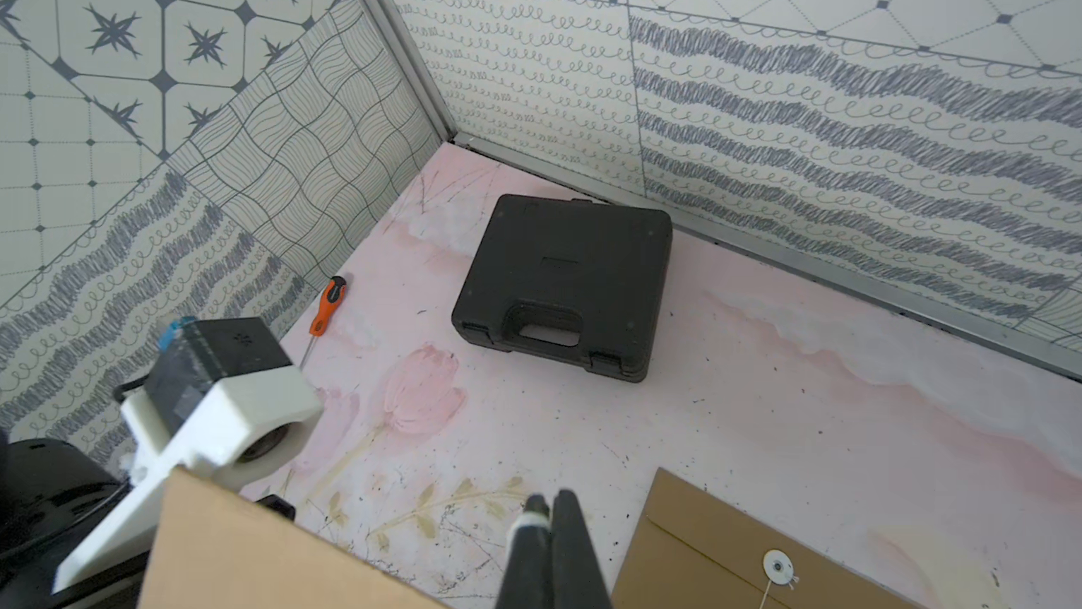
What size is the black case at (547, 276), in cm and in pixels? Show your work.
Actual size ~ 23.2 cm
Edges: (472, 262), (661, 299)
Size in the image = sqrt((661 - 472)**2 + (299 - 262)**2) = 193 px
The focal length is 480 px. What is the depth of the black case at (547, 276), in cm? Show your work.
Distance from the camera = focal length * actual size / size in the image = 480 * 23.2 / 193 = 57.7 cm
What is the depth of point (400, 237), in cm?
73.8
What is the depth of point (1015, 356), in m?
0.47
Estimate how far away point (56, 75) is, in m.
0.45
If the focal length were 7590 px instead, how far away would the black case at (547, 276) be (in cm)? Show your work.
Distance from the camera = focal length * actual size / size in the image = 7590 * 23.2 / 193 = 912.4 cm
